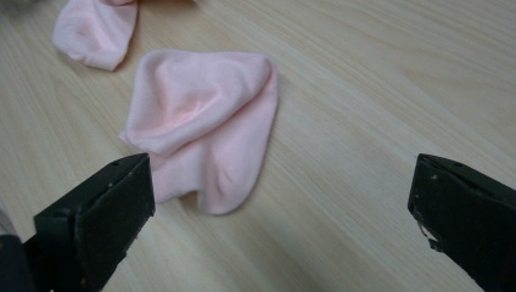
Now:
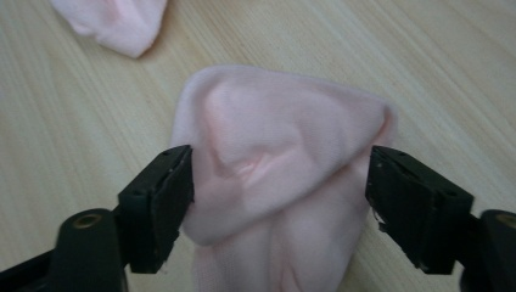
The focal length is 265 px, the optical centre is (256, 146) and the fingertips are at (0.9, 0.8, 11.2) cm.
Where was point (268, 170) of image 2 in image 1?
[201, 112]
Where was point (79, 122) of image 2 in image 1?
[75, 116]
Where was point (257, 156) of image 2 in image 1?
[193, 104]
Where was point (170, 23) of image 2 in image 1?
[135, 48]
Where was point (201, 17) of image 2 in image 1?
[155, 41]
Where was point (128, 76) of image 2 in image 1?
[108, 82]
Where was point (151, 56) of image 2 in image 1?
[123, 68]
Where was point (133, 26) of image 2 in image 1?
[109, 50]
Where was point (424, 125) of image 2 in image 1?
[305, 74]
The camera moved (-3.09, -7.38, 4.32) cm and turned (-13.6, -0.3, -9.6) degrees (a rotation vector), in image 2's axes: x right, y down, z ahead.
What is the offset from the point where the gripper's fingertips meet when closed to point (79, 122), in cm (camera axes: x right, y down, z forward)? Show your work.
Match in image 1: (75, 116)
Lens distortion: small
Without the rotation = (75, 116) rotated by (13.6, 0.3, 9.6) degrees = (78, 17)
Disparity in y = 17 - 122 = -105 px
Pixels from centre = 17 - 146 = -129 px
Depth = (focal length * move down - pixels from centre * move ahead) / disparity = (265 * (-7.38) - (-129) * 4.32) / (-105) = (-1955.7 - (-557.28)) / (-105) = -1398.42 / (-105) = 13.3 cm
Right of the camera = (x - centre x) * depth / focal length = (79 - 256) * 13.3 / 265 = -8.9 cm
Down from the camera = (y - centre y) * depth / focal length = (122 - 146) * 13.3 / 265 = -1.2 cm
From the fingertips = (right, down, depth) - fingertips = (-8.9, -1.2, 13.3) - (0.9, 0.8, 11.2) = (-9.8, -2.0, 2.1) cm
If I closed now, would that point be between the fingertips? no
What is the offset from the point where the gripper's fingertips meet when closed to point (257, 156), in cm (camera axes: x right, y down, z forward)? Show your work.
Match in image 1: (193, 104)
Lens distortion: small
Without the rotation = (193, 104) rotated by (13.6, 0.3, 9.6) degrees = (204, 25)
Disparity in y = 25 - 156 = -131 px
Pixels from centre = 25 - 146 = -121 px
Depth = (focal length * move down - pixels from centre * move ahead) / disparity = (265 * (-7.38) - (-121) * 4.32) / (-131) = (-1955.7 - (-522.72)) / (-131) = -1432.98 / (-131) = 10.9 cm
Right of the camera = (x - centre x) * depth / focal length = (257 - 256) * 10.9 / 265 = 0.0 cm
Down from the camera = (y - centre y) * depth / focal length = (156 - 146) * 10.9 / 265 = 0.4 cm
From the fingertips = (right, down, depth) - fingertips = (0.0, 0.4, 10.9) - (0.9, 0.8, 11.2) = (-0.9, -0.4, -0.3) cm
If I closed now, would that point be between the fingertips? yes
